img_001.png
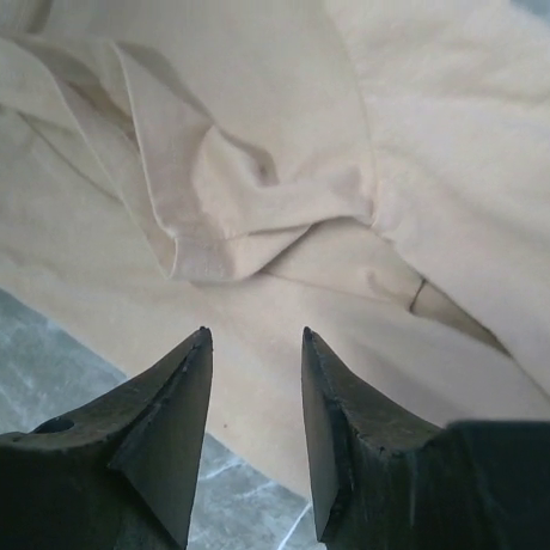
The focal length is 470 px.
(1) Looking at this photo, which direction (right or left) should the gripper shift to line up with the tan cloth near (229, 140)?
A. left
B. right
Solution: A.
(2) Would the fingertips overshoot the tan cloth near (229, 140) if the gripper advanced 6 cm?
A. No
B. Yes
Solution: A.
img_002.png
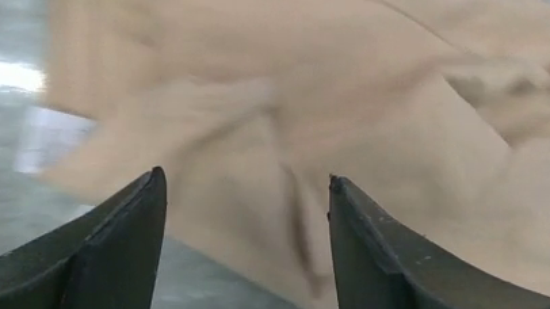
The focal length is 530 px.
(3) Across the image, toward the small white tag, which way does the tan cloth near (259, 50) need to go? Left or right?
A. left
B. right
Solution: A.
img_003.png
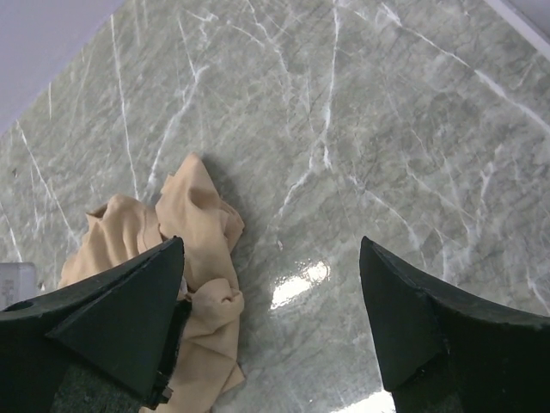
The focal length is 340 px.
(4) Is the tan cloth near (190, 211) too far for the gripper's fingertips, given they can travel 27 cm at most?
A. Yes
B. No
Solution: B.
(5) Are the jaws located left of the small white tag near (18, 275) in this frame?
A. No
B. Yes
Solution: A.
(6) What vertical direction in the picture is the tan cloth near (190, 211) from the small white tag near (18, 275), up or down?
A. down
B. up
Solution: B.
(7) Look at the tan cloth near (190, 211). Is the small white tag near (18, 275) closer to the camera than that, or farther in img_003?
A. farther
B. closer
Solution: B.
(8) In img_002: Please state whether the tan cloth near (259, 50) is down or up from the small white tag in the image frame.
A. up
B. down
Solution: A.
